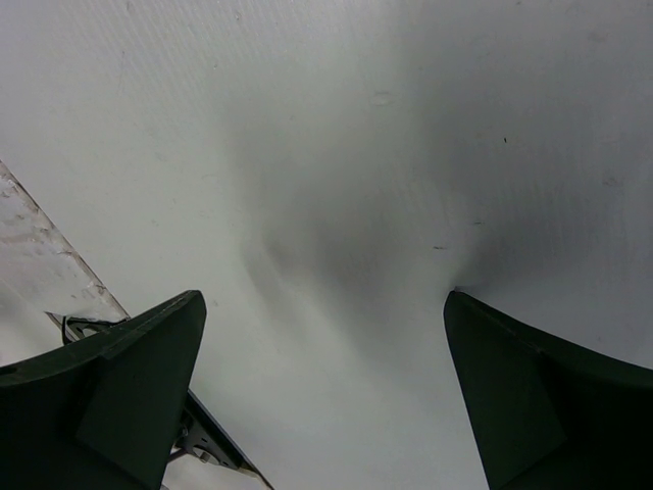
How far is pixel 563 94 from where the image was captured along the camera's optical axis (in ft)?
0.309

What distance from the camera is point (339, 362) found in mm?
204

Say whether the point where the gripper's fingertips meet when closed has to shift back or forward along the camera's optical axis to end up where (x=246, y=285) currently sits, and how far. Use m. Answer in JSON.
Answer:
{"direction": "forward", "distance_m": 0.045}

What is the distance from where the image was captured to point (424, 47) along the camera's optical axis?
0.327 ft

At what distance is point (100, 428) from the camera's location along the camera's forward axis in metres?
0.083

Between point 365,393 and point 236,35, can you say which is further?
point 365,393

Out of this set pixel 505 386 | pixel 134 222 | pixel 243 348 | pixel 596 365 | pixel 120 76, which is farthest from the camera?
pixel 243 348

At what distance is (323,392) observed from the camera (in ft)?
0.755

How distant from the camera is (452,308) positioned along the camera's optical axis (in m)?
0.140

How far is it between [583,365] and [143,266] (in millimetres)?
209

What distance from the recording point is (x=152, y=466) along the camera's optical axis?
0.106 m

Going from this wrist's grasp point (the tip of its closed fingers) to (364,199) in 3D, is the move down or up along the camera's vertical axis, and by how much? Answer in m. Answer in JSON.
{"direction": "up", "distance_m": 0.036}

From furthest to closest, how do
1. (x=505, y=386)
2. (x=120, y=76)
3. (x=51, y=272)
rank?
(x=51, y=272), (x=120, y=76), (x=505, y=386)

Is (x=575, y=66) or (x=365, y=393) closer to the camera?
(x=575, y=66)

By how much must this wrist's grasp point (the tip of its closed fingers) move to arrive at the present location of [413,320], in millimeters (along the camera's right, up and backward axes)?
(37, -10, -14)

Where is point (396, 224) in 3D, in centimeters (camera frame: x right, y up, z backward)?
(2.5, 0.7, -13.7)

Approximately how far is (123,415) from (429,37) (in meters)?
0.116

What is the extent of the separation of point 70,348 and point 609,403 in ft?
0.348

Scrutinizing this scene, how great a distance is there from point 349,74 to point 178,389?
0.350ft

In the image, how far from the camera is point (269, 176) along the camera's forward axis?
146 millimetres

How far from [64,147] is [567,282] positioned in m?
0.212

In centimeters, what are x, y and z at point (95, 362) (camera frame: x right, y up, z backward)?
(-4.7, -2.5, -8.2)

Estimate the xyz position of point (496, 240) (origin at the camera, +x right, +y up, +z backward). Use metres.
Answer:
(0.054, 0.001, -0.125)

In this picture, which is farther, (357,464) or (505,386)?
(357,464)

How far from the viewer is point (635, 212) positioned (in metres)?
0.104

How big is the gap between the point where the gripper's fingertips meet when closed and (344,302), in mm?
26

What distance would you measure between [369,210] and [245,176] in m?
0.049
